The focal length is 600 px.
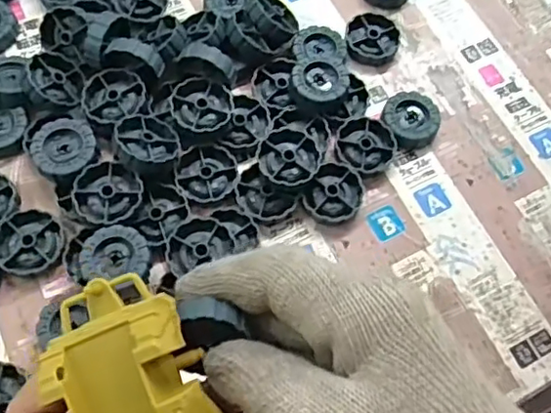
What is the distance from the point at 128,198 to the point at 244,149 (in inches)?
3.20

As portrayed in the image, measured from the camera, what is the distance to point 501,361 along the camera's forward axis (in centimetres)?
35.5

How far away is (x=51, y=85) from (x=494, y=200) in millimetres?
295

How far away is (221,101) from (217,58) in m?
0.027

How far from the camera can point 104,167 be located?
361 mm

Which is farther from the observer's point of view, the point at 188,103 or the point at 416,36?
the point at 416,36

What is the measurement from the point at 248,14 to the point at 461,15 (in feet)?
0.540

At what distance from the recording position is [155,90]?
39.3 cm

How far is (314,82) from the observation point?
15.51 inches

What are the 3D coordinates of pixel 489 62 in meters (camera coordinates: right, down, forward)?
(0.156, -0.104, 0.430)

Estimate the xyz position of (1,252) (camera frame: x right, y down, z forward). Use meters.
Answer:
(-0.157, 0.026, 0.353)

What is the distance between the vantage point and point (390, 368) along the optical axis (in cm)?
22.4

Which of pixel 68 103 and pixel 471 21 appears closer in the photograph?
pixel 68 103

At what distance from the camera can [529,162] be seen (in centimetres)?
40.3

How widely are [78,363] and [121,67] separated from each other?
0.713 feet

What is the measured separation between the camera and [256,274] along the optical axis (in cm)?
25.0

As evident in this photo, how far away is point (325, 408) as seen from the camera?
224 millimetres

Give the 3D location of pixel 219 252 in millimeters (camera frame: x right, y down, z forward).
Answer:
(-32, 26, 351)

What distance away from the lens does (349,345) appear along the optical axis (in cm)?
23.0

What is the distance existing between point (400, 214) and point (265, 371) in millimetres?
178

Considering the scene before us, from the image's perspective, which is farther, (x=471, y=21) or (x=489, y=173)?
(x=471, y=21)
